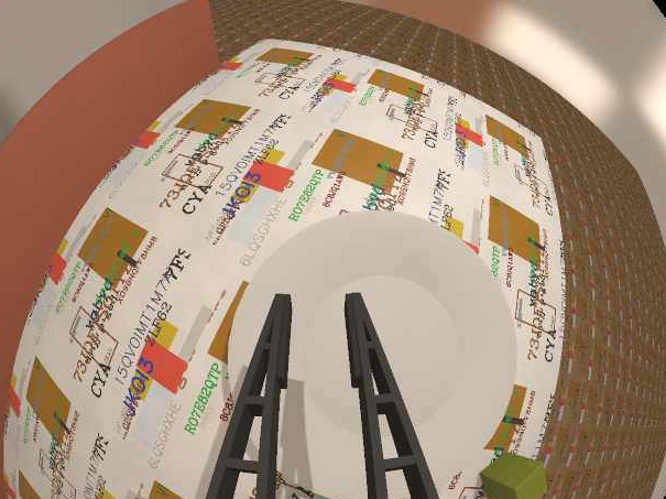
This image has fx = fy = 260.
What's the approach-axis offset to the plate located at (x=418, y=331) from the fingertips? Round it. 3 cm.
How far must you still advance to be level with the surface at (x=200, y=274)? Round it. 7 cm along the approach axis.
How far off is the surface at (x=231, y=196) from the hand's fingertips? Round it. Roughly 15 cm.
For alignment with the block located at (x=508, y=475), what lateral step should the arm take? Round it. 14 cm to the right.
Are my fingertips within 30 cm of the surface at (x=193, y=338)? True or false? true
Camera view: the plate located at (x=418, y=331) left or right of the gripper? Confirmed: right.
